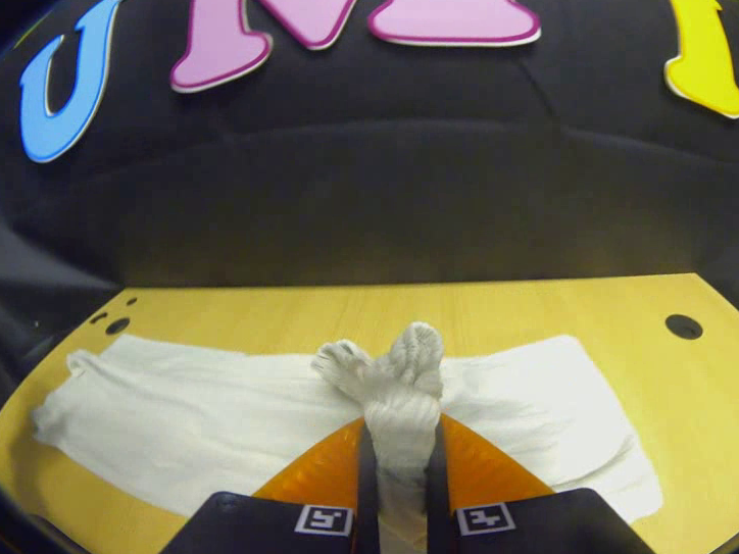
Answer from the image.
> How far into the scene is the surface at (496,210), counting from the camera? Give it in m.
0.428 m
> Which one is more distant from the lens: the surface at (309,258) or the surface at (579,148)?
the surface at (309,258)
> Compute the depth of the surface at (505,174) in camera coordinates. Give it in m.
0.389 m
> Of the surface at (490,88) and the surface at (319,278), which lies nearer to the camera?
the surface at (490,88)
